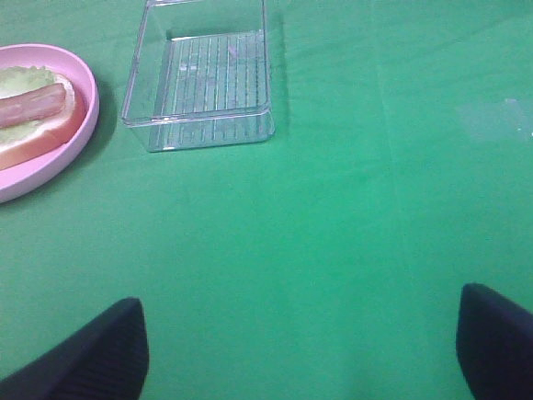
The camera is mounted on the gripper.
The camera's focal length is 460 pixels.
Input: gripper pushed 13 cm where it points... still short of the plate @ [46, 176]?
Output: yes
Input: How far left or right should I steer the arm to line up with the plate @ [46, 176]?
Output: left 21.5 cm
